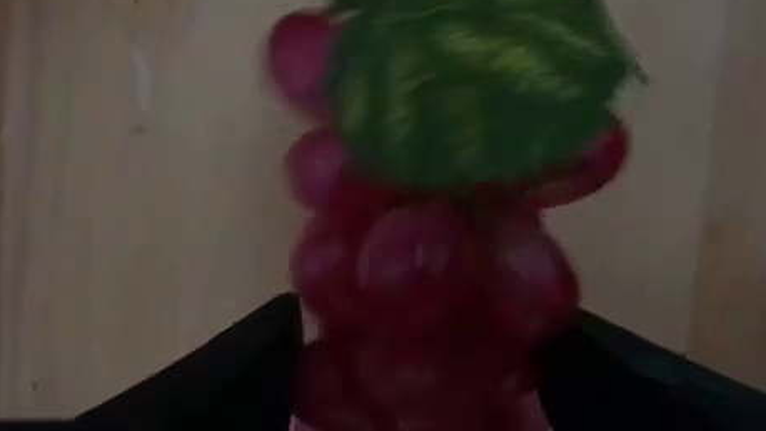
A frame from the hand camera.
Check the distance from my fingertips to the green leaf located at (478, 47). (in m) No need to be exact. Around 0.06 meters.
